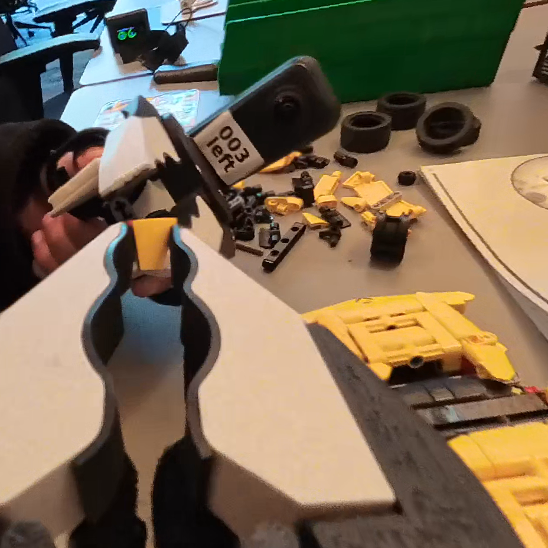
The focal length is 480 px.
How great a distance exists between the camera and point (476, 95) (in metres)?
0.559

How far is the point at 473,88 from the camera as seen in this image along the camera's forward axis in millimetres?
572

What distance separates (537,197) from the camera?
0.394 m

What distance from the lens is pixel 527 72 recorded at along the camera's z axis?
593 millimetres

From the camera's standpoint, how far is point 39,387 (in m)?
0.073

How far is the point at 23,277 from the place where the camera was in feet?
0.948

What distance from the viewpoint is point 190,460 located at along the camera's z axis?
8.98 inches

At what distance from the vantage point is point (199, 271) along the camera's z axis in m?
0.110

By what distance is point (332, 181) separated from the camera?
421 mm
